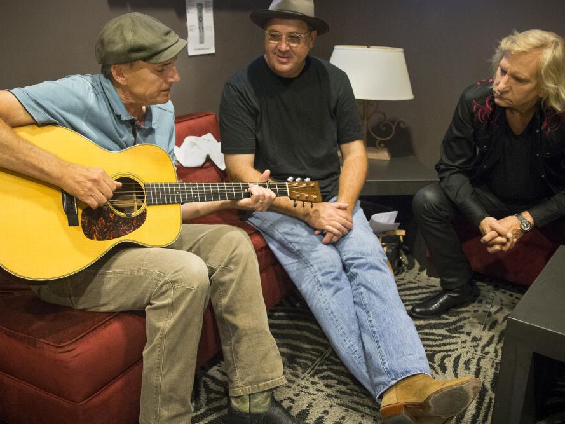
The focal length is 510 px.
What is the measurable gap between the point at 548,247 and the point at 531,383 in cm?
96

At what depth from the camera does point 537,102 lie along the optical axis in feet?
6.86

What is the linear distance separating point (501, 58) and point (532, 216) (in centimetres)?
67

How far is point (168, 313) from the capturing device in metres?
1.41

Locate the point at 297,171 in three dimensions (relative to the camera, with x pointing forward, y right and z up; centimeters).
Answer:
(212, 6, 17)

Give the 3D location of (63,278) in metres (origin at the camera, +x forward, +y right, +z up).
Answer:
(1.40, -0.60, -0.18)

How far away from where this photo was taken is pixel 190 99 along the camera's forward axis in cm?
284

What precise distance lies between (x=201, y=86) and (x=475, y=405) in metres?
2.11

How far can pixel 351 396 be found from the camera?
1.80 m

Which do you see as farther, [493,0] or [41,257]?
[493,0]

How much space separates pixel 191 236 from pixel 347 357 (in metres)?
0.66

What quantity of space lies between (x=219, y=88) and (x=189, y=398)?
2.04m

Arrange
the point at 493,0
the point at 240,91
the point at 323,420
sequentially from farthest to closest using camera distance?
the point at 493,0, the point at 240,91, the point at 323,420

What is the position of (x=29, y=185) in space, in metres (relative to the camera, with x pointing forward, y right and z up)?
(1.38, -0.68, 0.07)

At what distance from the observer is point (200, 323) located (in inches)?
58.1

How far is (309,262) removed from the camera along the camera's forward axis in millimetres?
1874

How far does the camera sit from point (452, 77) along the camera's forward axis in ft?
10.4

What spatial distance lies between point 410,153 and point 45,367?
273cm

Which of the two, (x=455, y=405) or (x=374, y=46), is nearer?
(x=455, y=405)

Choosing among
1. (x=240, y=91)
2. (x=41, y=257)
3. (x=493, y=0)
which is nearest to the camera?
(x=41, y=257)

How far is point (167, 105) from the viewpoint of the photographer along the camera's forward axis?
184cm

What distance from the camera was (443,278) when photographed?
2.36 m
